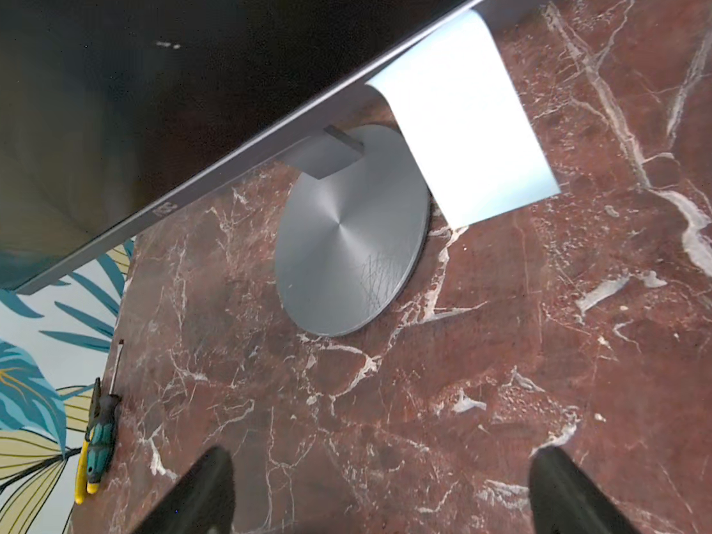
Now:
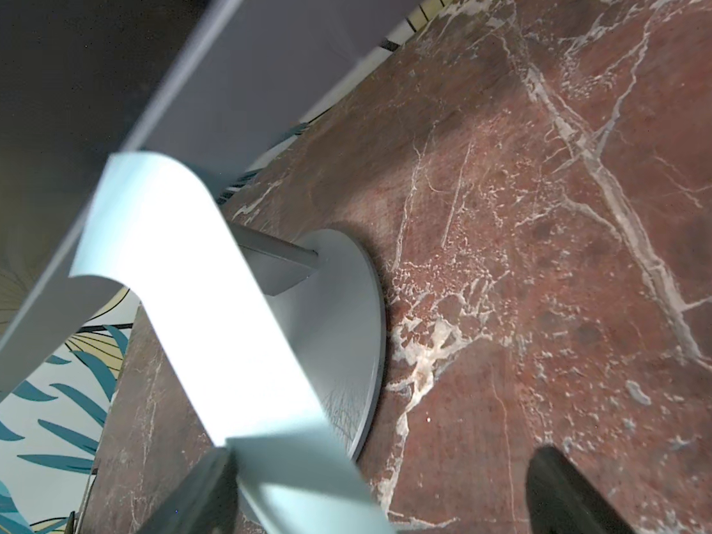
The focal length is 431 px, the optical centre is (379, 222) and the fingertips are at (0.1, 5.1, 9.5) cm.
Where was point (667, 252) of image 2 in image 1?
[636, 130]
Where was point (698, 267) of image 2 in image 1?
[654, 138]
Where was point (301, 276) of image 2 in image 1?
[350, 161]
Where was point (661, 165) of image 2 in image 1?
[637, 77]
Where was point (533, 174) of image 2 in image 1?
[548, 82]
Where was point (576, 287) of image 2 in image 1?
[576, 155]
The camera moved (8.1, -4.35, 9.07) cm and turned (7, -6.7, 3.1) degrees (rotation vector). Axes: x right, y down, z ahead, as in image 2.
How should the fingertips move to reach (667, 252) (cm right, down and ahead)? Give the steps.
Same point in image 1: (636, 130)
Lens distortion: small, but non-square pixels can throw off triangulation
Depth ≈ 17.3 cm
Right of the camera = (x - centre x) · depth / focal length = (667 - 379) · 17.3 / 431 = 11.6 cm
Down from the camera = (y - centre y) · depth / focal length = (252 - 222) · 17.3 / 431 = 1.2 cm
From the fingertips = (right, down, depth) - fingertips = (11.6, 1.2, 17.3) - (0.1, 5.1, 9.5) = (11.5, -3.9, 7.8) cm
Between the fingers? no
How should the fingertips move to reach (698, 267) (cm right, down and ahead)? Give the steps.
Same point in image 1: (654, 138)
Lens distortion: small, but non-square pixels can throw off triangulation
Depth ≈ 16.4 cm
Right of the camera = (x - centre x) · depth / focal length = (698 - 379) · 16.4 / 431 = 12.1 cm
Down from the camera = (y - centre y) · depth / focal length = (267 - 222) · 16.4 / 431 = 1.7 cm
From the fingertips = (right, down, depth) - fingertips = (12.1, 1.7, 16.4) - (0.1, 5.1, 9.5) = (12.0, -3.4, 6.9) cm
Between the fingers? no
